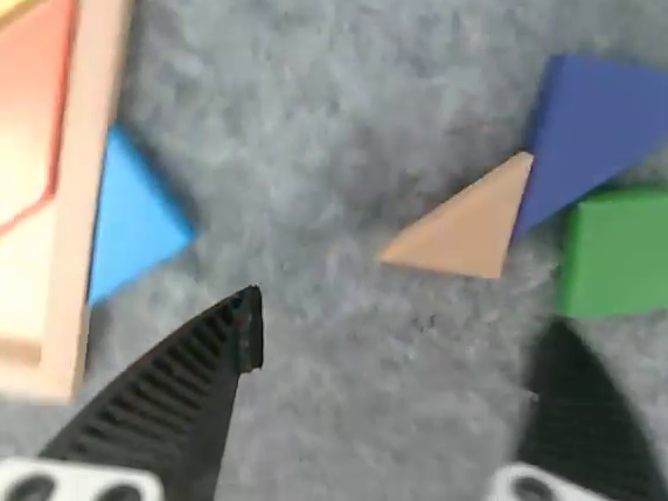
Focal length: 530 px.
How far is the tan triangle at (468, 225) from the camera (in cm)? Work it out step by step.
Actual span ~ 2.6 cm
Edge pixels: (449, 197), (500, 273)
Span in pixels = sqrt((500 - 449)**2 + (273 - 197)**2) = 92 px
Depth = focal length * actual span / span in pixels = 530 * 2.6 / 92 = 15.0 cm
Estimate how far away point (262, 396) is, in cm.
16.7
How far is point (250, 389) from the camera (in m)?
0.166
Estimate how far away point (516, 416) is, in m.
0.172
